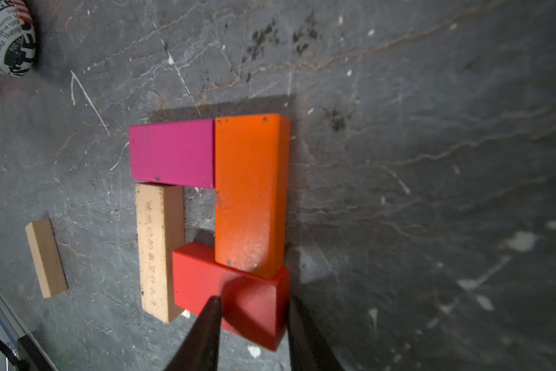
TCP to the magenta brick located at (172, 152) along tool axis (metres) = 0.035
Gripper-view vertical move to the magenta brick located at (172, 152) = up
the orange brick located at (248, 194) z distance from camera (metres) = 0.084
the red brick located at (195, 275) forward offset from the gripper tips along the gripper's axis (metres) = 0.012
claw alignment to the tan brick located at (159, 249) (metres; positive means right and up) = [-0.054, 0.008]
